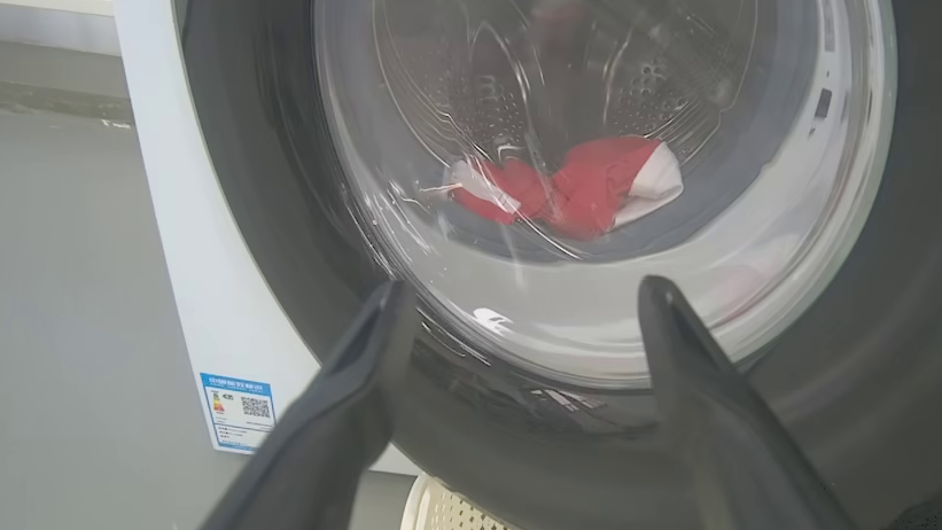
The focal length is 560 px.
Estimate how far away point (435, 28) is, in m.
0.41
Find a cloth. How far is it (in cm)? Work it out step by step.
Position in the image: (614, 182)
Edge pixels: (469, 208), (680, 175)
Size in the image = sqrt((680 - 469)^2 + (208 - 175)^2) = 214 px
Real size ≈ 17.4 cm
Depth = focal length * real size / size in the image = 560 * 17.4 / 214 = 45.5 cm
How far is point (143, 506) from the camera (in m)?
0.56
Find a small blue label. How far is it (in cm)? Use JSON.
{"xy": [236, 397], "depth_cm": 54.8}
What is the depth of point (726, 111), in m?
0.41
